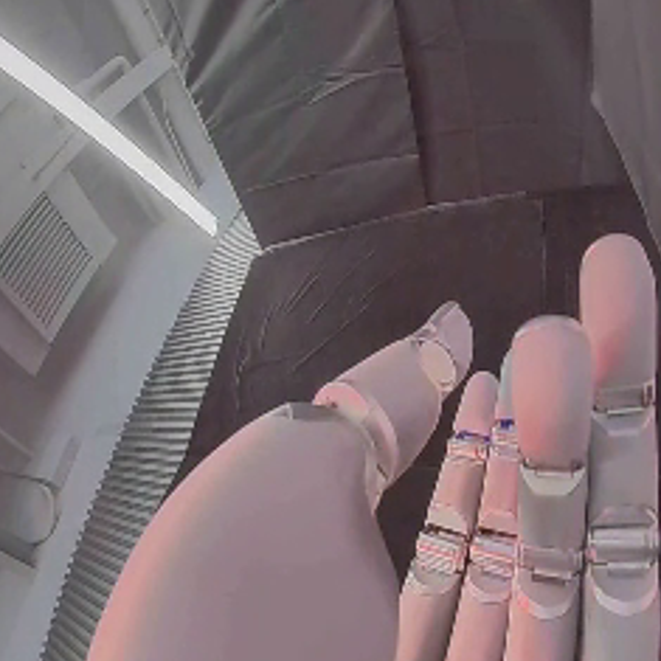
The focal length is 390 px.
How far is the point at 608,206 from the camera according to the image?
1.029 metres

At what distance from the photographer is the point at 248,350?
1413mm

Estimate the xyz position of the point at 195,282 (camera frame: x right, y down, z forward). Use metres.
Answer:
(-0.754, -0.238, 2.141)

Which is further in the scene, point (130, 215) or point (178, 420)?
point (130, 215)

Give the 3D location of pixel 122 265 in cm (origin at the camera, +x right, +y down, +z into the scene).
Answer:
(-119.6, -35.3, 210.8)

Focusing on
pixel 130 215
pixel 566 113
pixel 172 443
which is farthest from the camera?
pixel 130 215

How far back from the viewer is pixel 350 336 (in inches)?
46.75

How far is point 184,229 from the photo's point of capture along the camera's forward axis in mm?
2379

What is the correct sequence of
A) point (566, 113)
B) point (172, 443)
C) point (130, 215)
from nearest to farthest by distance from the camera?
point (566, 113) < point (172, 443) < point (130, 215)

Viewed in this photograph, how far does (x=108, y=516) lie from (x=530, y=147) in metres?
1.946

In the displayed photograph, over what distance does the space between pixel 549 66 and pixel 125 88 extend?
1666 millimetres

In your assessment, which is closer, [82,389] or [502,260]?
[502,260]

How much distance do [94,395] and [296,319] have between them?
1173 millimetres

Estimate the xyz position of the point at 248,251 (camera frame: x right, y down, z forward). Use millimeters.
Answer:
(-414, -332, 1985)

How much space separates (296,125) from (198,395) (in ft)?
2.956

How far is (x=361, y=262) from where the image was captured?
4.527ft

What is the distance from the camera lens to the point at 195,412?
1.465m

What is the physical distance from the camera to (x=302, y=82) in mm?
1254

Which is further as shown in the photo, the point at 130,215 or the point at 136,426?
the point at 130,215

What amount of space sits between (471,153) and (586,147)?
1.240 ft

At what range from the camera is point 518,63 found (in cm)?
101.0

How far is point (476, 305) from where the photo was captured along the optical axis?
102.9 cm

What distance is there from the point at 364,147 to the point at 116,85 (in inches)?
44.91
